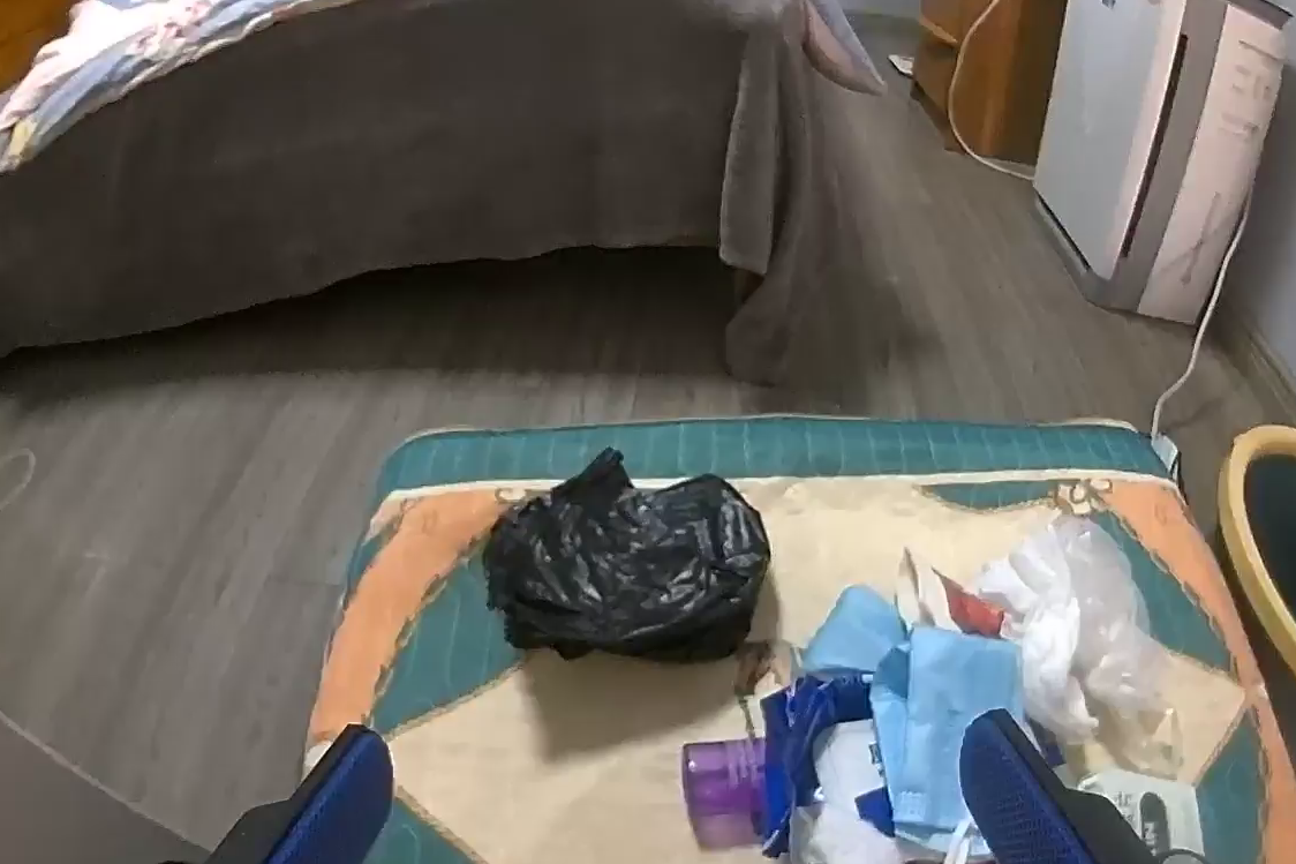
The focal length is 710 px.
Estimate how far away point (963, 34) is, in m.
1.208
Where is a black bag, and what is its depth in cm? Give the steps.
Position in the image: (598, 565)
Opposite edges: (486, 549), (769, 559)
Span in the image = sqrt((769 - 486)**2 + (559 - 549)**2) = 283 px
True span ~ 13.7 cm
Depth = focal length * true span / span in the image = 710 * 13.7 / 283 = 34.4 cm
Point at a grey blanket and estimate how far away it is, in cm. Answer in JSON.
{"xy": [637, 97], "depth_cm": 64.3}
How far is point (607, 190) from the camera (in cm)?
72.1
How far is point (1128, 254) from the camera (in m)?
0.904
